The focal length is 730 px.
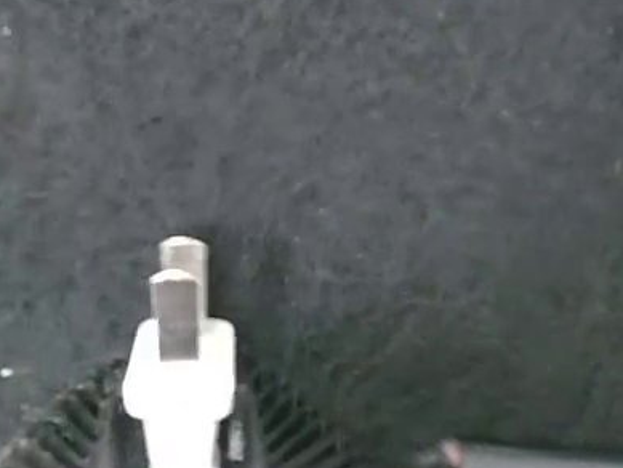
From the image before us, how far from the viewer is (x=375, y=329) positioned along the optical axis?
11.4cm

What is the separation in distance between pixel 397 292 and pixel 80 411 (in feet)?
0.167

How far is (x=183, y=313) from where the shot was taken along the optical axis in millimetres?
102

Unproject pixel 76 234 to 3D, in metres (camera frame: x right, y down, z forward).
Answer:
(-0.035, 0.000, 0.106)

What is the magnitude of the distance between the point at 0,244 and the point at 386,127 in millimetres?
60

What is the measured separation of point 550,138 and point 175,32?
0.055 m

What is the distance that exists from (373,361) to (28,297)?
0.180 ft

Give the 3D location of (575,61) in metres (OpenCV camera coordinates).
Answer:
(0.036, -0.024, 0.107)

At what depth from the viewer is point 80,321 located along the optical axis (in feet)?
0.360

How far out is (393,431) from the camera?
4.70 inches

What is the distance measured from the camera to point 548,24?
106 millimetres

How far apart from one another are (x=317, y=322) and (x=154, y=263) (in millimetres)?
27

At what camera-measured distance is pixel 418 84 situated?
10.6 centimetres

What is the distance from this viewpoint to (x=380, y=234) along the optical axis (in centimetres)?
11.1

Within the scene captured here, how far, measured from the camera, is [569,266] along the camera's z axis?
0.115m

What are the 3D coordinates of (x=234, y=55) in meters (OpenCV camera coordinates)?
(-0.011, -0.025, 0.102)

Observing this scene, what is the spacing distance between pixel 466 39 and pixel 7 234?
0.235ft

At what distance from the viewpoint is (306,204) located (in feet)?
0.356
